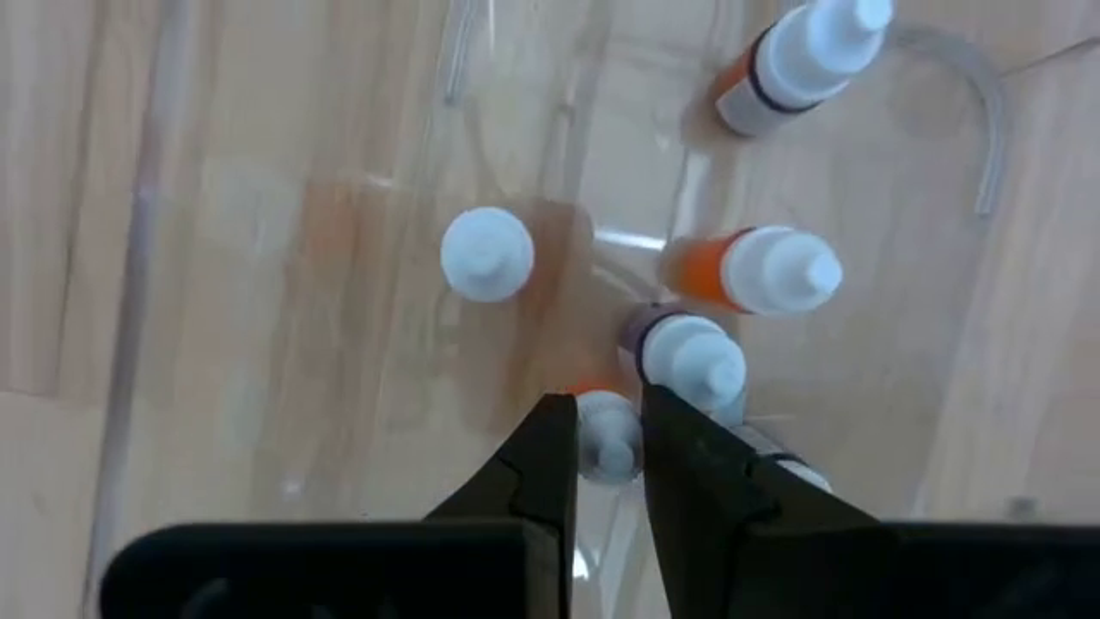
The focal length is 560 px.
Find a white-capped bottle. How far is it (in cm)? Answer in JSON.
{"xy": [487, 250], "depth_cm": 9.2}
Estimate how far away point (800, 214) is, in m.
0.141
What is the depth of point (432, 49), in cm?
13.2
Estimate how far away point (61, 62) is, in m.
0.128
